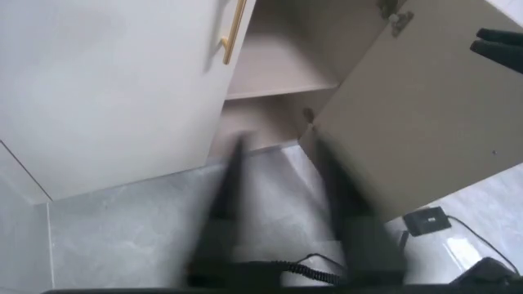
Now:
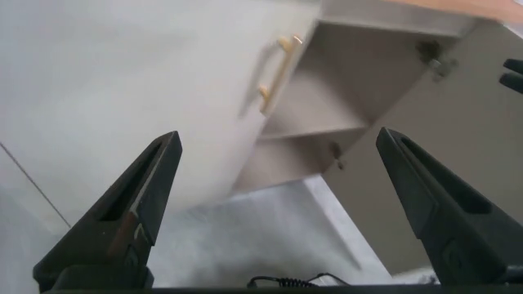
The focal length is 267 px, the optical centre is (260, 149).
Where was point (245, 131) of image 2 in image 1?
[212, 87]
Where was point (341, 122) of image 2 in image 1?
[309, 82]
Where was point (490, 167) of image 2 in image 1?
[444, 113]
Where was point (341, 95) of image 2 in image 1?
[310, 57]
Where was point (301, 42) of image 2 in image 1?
out of view
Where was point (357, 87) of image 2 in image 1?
[325, 49]
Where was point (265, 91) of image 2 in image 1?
[226, 40]
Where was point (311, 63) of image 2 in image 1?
[279, 27]
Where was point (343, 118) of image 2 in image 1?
[311, 77]
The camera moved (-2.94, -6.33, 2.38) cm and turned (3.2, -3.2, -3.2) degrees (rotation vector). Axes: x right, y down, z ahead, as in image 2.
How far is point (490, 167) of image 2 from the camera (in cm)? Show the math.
Same point in image 1: (444, 113)
Lens distortion: too large to triangulate
Depth by eye ≈ 54.9 cm
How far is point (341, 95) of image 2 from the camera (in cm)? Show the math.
Same point in image 1: (310, 57)
Lens distortion: small
Without the rotation = (310, 57) rotated by (-3.2, 3.2, 3.2) degrees = (329, 76)
Parallax in y = 76 - 95 = -19 px
Pixels from centre = 76 - 149 = -73 px
Depth = (focal length * move down - pixels from centre * move ahead) / parallax = (267 * (-6.33) - (-73) * 2.38) / (-19) = (-1690.11 - (-173.74)) / (-19) = -1516.37 / (-19) = 79.8 cm
